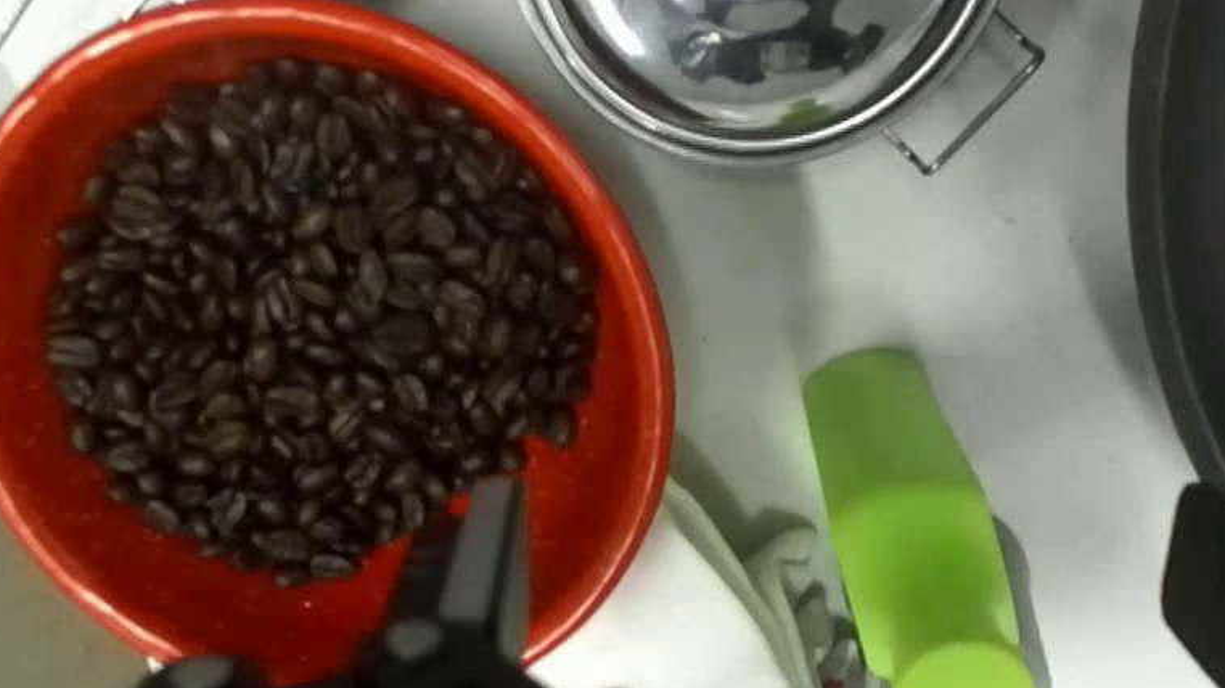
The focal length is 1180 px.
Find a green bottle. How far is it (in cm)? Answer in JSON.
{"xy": [909, 510], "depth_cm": 20.4}
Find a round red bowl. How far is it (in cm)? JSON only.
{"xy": [179, 603], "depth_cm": 29.2}
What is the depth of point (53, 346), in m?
0.283
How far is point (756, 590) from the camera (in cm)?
29.1
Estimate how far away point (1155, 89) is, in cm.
20.8
